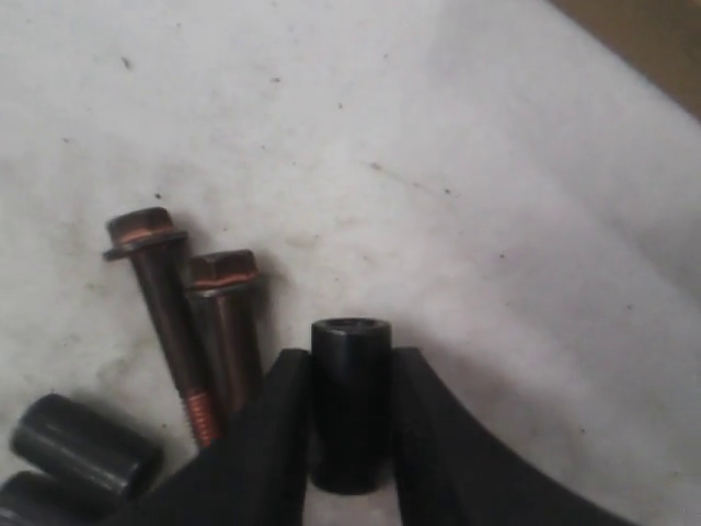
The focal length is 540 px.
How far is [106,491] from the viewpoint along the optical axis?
0.136 meters

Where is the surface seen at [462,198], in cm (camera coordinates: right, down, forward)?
(2.7, -1.0, 13.1)

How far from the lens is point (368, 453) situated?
0.109 meters

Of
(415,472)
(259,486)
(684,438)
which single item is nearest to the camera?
(259,486)

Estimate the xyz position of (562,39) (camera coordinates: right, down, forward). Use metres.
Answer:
(0.049, -0.046, 0.126)

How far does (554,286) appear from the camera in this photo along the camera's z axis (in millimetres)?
128

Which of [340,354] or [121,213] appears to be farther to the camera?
[121,213]

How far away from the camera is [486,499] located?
65 mm

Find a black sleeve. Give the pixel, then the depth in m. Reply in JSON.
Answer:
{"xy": [351, 429], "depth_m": 0.109}

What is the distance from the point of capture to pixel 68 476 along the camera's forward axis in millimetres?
139

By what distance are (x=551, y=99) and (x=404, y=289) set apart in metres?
0.057

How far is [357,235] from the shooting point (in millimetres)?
137

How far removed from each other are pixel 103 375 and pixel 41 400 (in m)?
0.016

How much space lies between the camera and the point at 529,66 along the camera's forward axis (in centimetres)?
12.8

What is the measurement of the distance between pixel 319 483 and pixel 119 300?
0.252 feet

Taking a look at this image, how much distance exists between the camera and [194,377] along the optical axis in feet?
0.453

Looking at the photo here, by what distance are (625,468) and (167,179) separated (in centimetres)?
13.4
